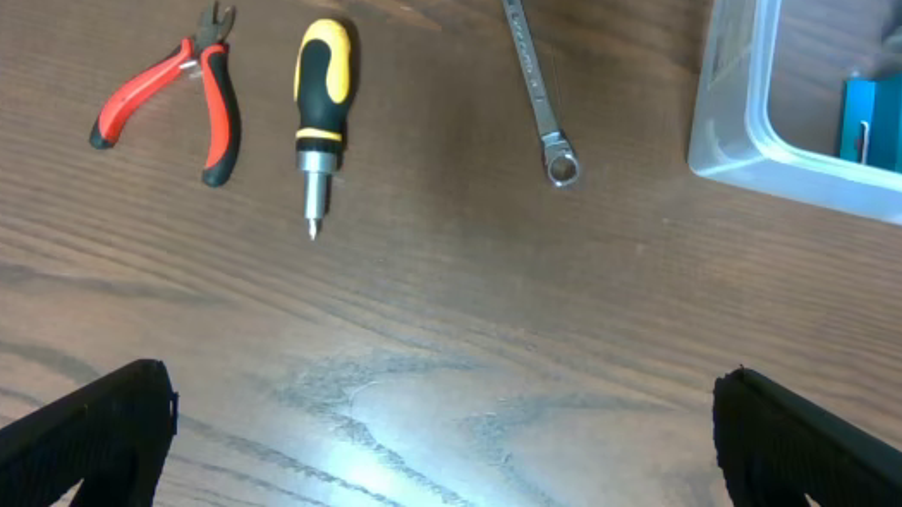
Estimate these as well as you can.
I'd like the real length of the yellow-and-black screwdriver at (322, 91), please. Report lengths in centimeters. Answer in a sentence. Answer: The actual length of the yellow-and-black screwdriver at (322, 91) is close to 10.9 cm.
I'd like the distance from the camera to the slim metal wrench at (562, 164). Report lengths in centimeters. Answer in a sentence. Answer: The distance from the camera to the slim metal wrench at (562, 164) is 31.6 cm.
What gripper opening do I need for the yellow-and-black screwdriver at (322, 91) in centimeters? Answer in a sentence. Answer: A grasp on the yellow-and-black screwdriver at (322, 91) requires a jaw opening of about 2.3 cm.
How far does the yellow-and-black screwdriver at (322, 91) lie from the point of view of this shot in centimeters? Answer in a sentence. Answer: From the viewpoint of this photo, the yellow-and-black screwdriver at (322, 91) is 30.0 cm away.
